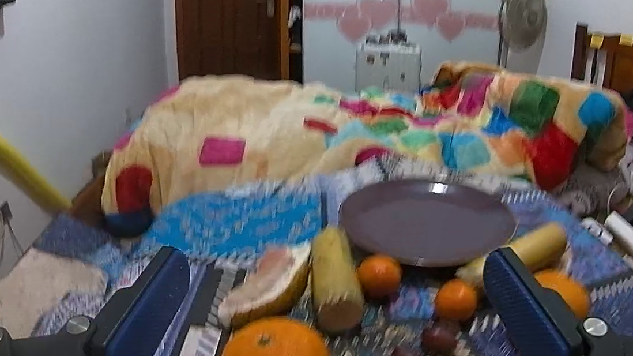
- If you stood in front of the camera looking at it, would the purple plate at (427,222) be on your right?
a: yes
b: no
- b: no
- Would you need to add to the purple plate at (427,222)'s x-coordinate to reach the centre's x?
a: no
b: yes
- a: no
